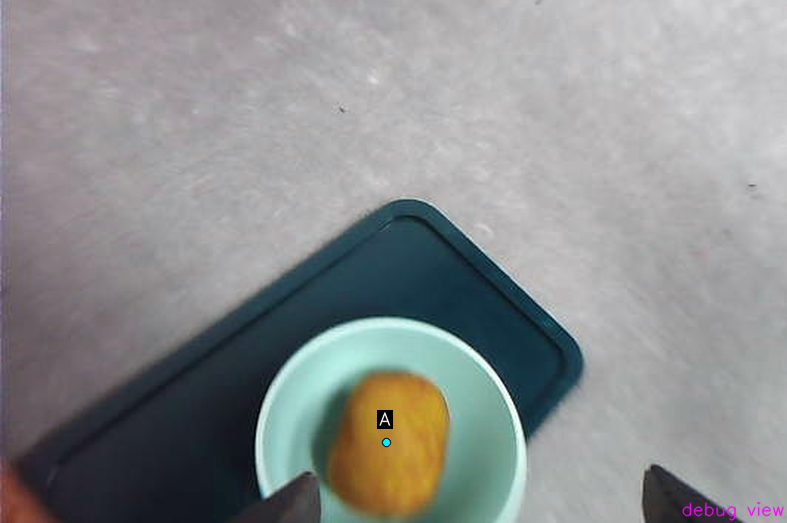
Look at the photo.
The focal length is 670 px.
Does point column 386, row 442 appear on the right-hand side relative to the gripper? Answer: no
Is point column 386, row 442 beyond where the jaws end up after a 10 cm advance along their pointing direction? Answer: yes
